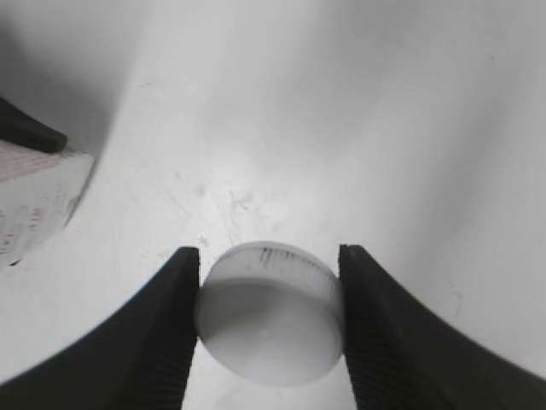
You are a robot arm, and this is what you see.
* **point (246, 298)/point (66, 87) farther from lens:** point (66, 87)
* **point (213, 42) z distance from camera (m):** 0.201
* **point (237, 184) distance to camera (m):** 0.221
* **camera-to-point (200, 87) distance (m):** 0.208
